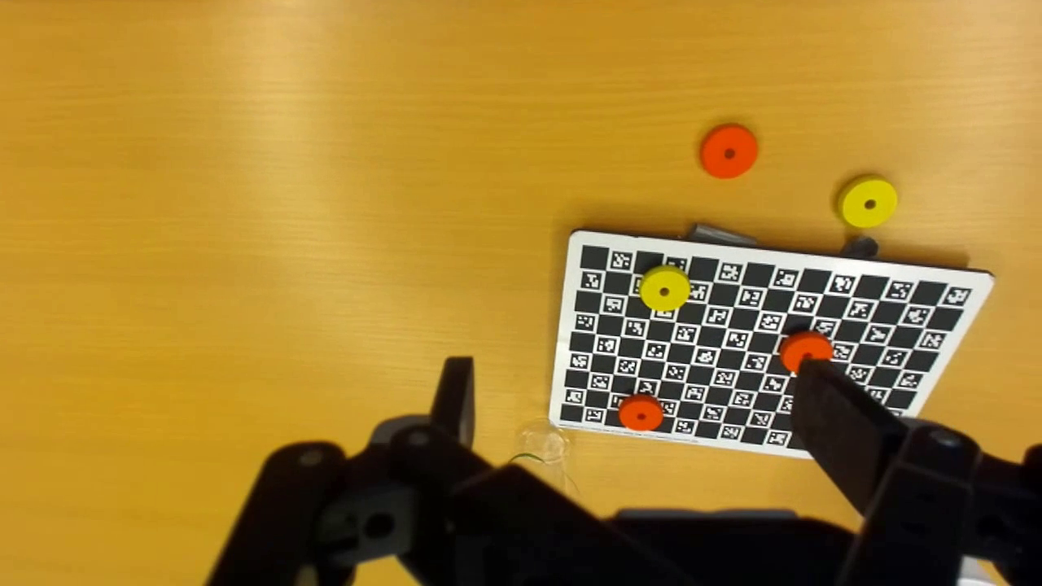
Measured across, the yellow disc at (663, 283) comes to 37 mm.
The orange pierced disc at (808, 344) sits 454 mm from the camera.
